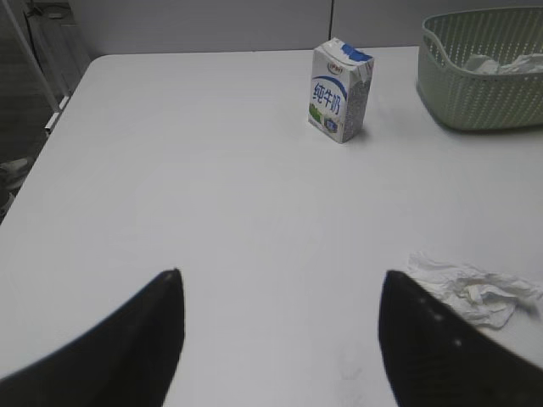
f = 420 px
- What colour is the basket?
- Greyish green
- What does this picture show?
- A white table holds a small drink carton, a crumpled white tissue and a basket with white crumpled material inside, with two dark gripper fingers in the foreground.
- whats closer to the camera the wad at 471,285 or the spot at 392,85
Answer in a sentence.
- It looks like the wad at 471,285 is nearer.
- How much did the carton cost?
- I can't tell its price from the photo.
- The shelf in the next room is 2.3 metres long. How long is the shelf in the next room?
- 2.3 metres
